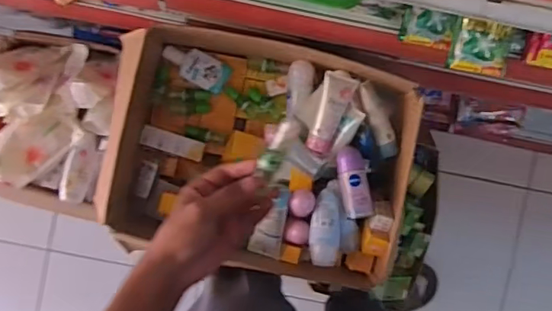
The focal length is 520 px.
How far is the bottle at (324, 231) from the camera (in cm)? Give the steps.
Edges: (326, 186), (326, 267)
Physical size ≈ 11.5 cm
Size in pixels = 267 - 186 = 81 px
Distance from the camera = focal length · physical size / size in pixels = 520 · 11.5 / 81 = 73.8 cm
